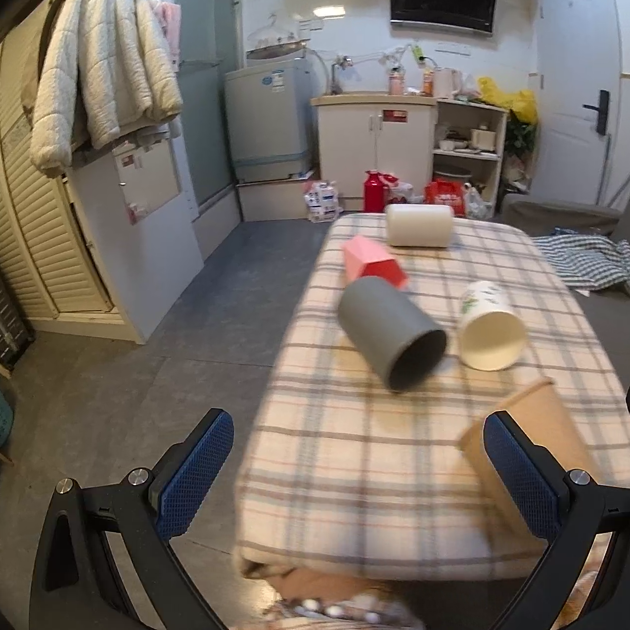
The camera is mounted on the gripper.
| distance from camera to the grey cup at (397, 338) | 24.2 cm. |
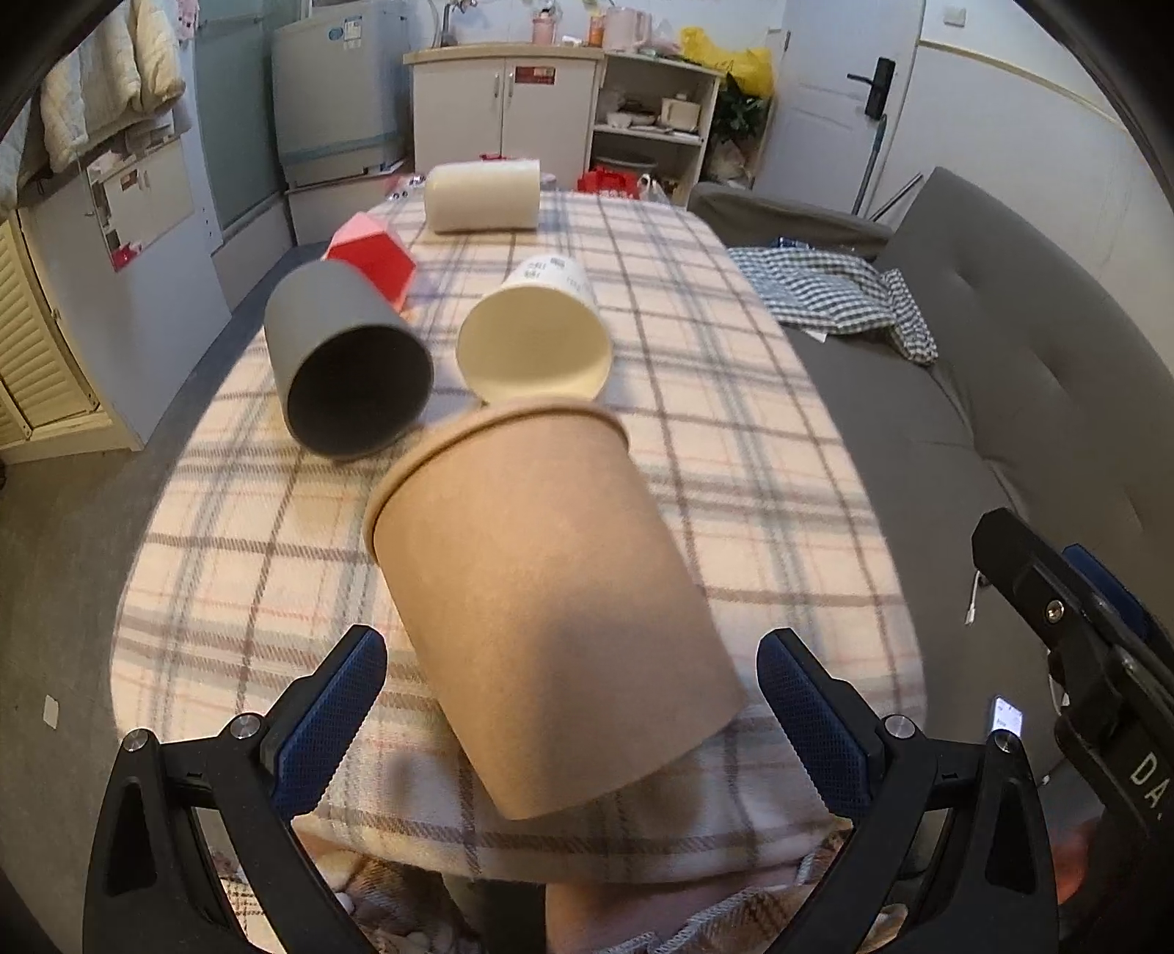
| distance from camera to the grey cup at (352, 372) | 21.6 cm. |
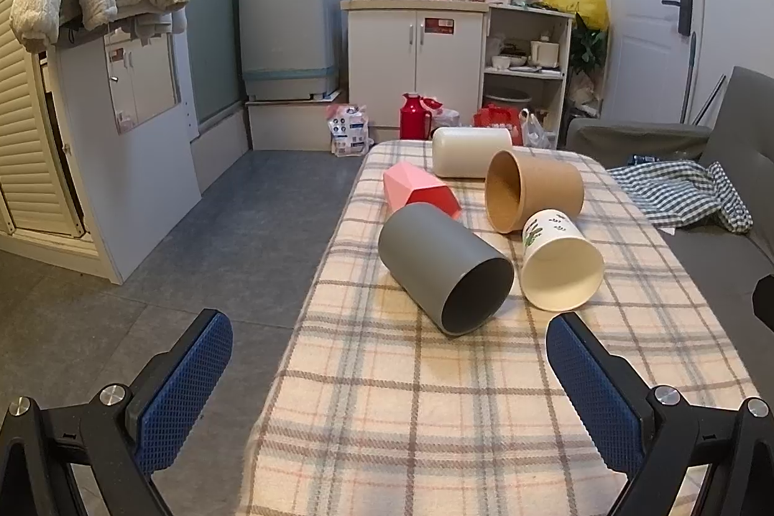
| distance from camera to the brown paper cup at (525, 184) | 36.3 cm. |
